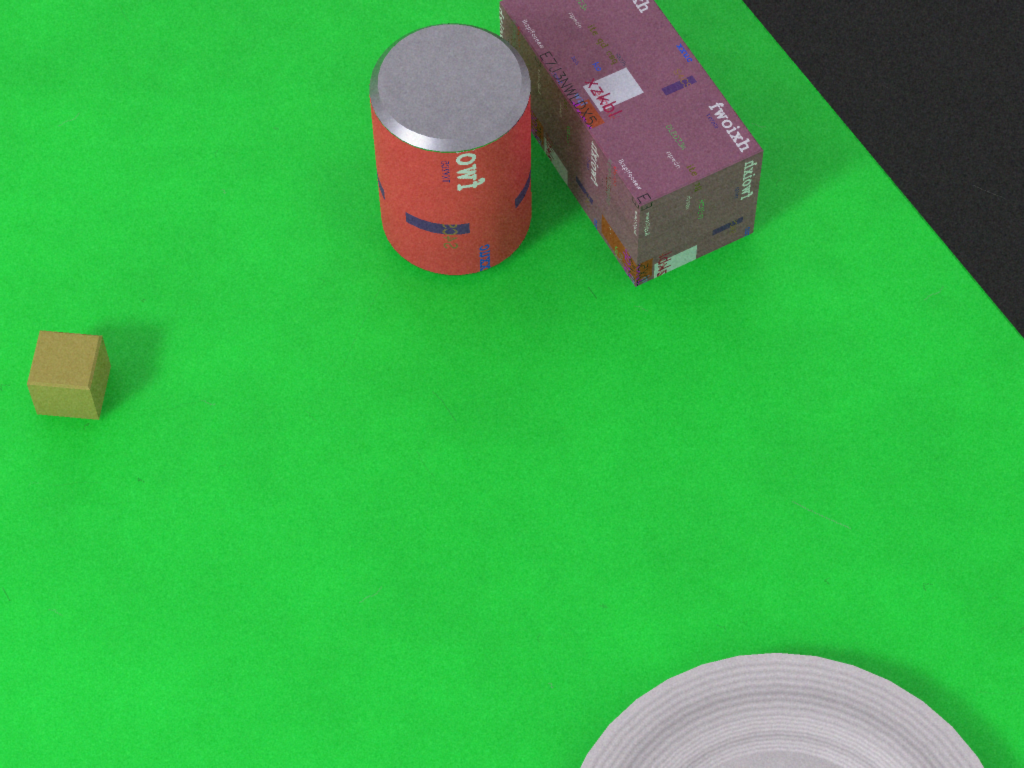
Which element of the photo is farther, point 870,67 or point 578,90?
point 870,67

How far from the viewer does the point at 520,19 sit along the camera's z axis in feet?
4.014

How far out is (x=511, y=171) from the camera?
117.3cm

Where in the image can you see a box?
(636, 129)

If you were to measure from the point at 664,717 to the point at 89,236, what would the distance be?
1.249ft

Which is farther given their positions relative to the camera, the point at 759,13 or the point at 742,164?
the point at 759,13

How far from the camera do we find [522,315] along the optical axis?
1.219 metres

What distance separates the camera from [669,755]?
3.578ft

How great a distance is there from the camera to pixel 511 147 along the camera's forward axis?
115.8cm

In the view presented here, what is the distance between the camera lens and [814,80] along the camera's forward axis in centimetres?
234.0

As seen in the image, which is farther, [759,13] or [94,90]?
[759,13]

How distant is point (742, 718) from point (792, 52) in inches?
53.07

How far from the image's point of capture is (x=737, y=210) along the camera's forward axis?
121.6 centimetres

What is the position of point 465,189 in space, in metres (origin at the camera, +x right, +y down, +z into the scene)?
(-0.021, -0.090, 1.165)

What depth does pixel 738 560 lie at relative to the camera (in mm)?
1150

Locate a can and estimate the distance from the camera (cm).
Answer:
(453, 147), 113.8 cm

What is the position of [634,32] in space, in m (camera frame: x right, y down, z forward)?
(0.059, -0.170, 1.219)

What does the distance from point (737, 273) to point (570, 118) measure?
0.369 ft

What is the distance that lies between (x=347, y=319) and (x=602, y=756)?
26.1 cm
